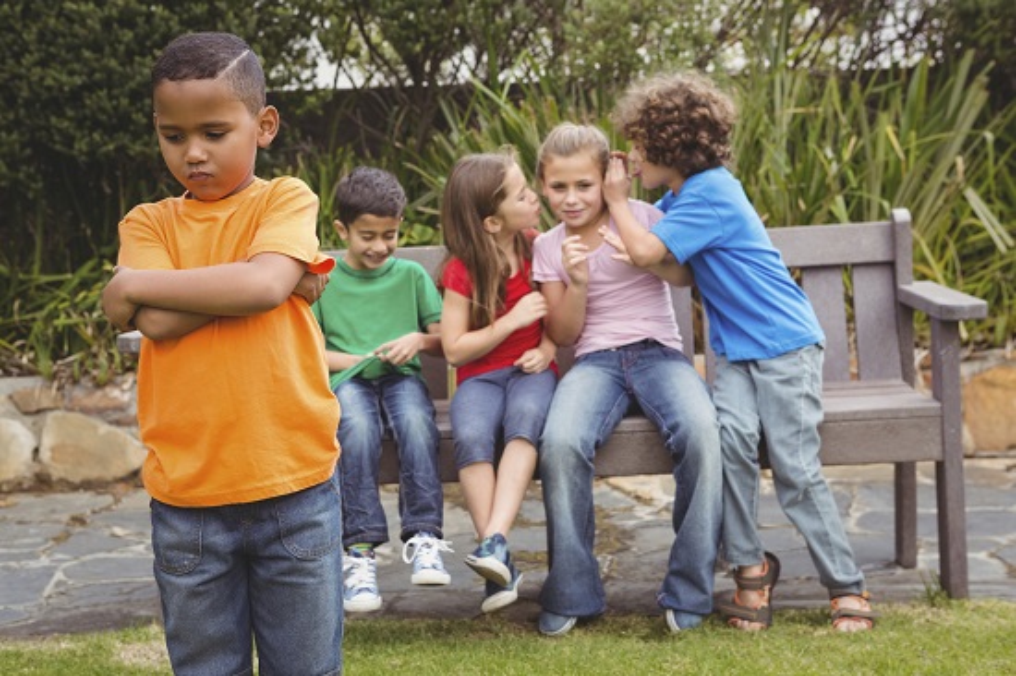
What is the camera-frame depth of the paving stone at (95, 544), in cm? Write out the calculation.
Opposite edges: (51, 548), (139, 535)
Real span parallel to the image plane ~ 32.5 cm
Apparent span = sqrt((139 - 51)**2 + (548 - 535)**2) = 89 px
Focal length ~ 1400 px
Distance from the camera = focal length * real span / apparent span = 1400 * 32.5 / 89 = 511.2 cm
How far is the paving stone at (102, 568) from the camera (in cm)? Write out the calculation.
Opposite edges: (62, 570), (152, 567)
Real span parallel to the image plane ~ 30.8 cm
Apparent span = sqrt((152 - 62)**2 + (570 - 567)**2) = 90 px
Distance from the camera = focal length * real span / apparent span = 1400 * 30.8 / 90 = 479.1 cm
